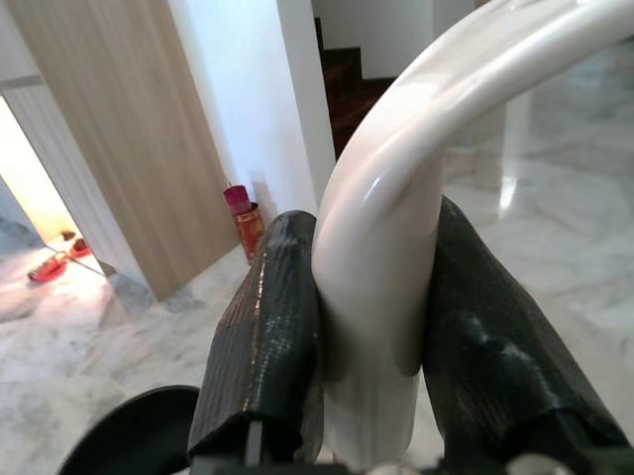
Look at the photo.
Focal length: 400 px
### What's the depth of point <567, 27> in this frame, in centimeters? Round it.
7 centimeters or so.

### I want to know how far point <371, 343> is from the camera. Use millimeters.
Roughly 68 millimeters.

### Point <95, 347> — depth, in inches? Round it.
It's about 49 inches away.

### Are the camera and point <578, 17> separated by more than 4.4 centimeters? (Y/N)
Y

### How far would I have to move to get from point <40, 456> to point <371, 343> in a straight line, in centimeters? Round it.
Roughly 123 centimeters in a straight line.

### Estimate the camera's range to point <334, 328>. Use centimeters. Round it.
7 centimeters.

